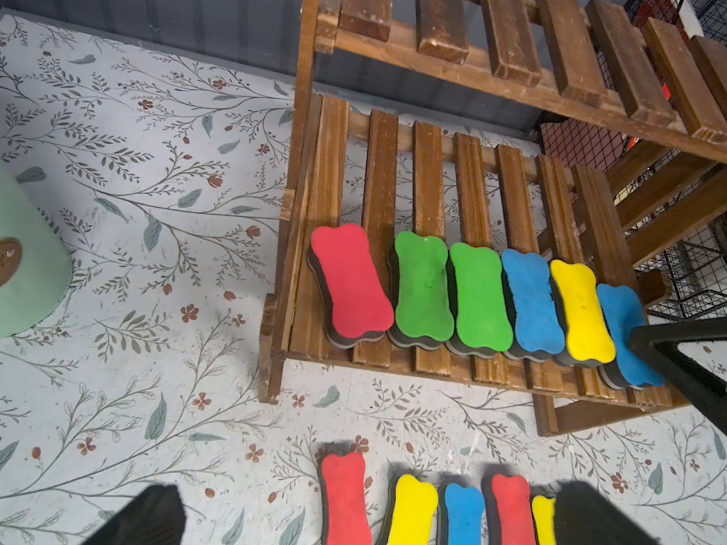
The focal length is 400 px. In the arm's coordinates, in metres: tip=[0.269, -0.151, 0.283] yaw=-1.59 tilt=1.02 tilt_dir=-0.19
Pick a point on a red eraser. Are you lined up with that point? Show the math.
Red eraser: pixel (341, 468)
Where the gripper would land if lowered straight down: (279, 518)
Error right in the image ≈ 0.046 m
Error up in the image ≈ 0.033 m
Image right, in the arm's axes = (cos(yaw), sin(yaw)) = (cos(-1.59), sin(-1.59)) = (-0.019, -1.000)
Image up, in the arm's axes = (-sin(yaw), cos(yaw)) = (1.000, -0.019)
Move = error right × image right + error up × image up = 0.046 × (-0.019, -1.000) + 0.033 × (1.000, -0.019) = (0.032, -0.047) m
New position = tip + move = (0.269, -0.151) + (0.032, -0.047) = (0.301, -0.198) m
Length of the move = √(0.032² + (-0.047)²) = 0.057 m
Lined up (within 0.02 m)? 0.057 ≥ 0.02, so no
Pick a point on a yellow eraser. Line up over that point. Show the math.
Yellow eraser: pixel (415, 495)
Where the gripper would land if lowered straight down: (279, 518)
Error right in the image ≈ 0.112 m
Error up in the image ≈ 0.014 m
Image right, in the arm's axes = (cos(yaw), sin(yaw)) = (cos(-1.59), sin(-1.59)) = (-0.019, -1.000)
Image up, in the arm's axes = (-sin(yaw), cos(yaw)) = (1.000, -0.019)
Move = error right × image right + error up × image up = 0.112 × (-0.019, -1.000) + 0.014 × (1.000, -0.019) = (0.012, -0.112) m
New position = tip + move = (0.269, -0.151) + (0.012, -0.112) = (0.281, -0.263) m
Length of the move = √(0.012² + (-0.112)²) = 0.113 m
Lined up before moving (within 0.02 m)? 0.113 ≥ 0.02, so no
